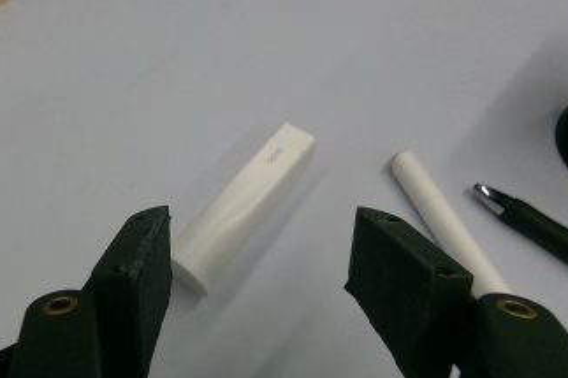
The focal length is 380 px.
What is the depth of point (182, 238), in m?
0.155
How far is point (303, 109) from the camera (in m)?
0.217
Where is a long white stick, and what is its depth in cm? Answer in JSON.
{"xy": [440, 224], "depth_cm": 16.8}
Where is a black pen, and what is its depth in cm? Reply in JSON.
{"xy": [551, 236], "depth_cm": 16.1}
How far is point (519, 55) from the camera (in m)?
0.227
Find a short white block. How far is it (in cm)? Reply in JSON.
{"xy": [247, 204], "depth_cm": 16.5}
